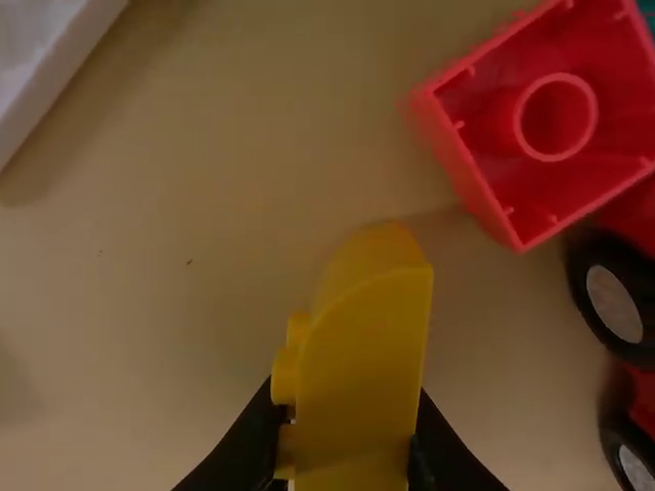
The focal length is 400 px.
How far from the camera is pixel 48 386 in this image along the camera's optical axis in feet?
0.32

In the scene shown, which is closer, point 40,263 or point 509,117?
point 509,117

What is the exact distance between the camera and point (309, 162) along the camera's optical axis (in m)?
0.08

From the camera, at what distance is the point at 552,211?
0.07 meters

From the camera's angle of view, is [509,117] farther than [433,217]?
No

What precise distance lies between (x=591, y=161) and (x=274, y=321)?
0.238 ft

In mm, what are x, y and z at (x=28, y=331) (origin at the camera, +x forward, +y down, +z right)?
(93, 19, -72)

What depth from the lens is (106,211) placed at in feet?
0.28

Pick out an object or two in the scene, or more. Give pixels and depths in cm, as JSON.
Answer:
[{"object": "curved yellow block", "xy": [365, 359], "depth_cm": 6.4}]

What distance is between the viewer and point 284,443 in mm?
68

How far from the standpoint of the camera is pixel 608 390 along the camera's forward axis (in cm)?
9.9

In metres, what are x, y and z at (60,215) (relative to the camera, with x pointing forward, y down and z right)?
(0.086, -0.007, -0.060)

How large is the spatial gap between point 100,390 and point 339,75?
0.09m

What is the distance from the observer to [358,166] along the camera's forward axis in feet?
0.28

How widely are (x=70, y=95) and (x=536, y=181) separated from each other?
9.5 centimetres

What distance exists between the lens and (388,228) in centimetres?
8.6

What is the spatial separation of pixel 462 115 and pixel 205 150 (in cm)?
5.3

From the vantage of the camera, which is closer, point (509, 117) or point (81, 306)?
point (509, 117)
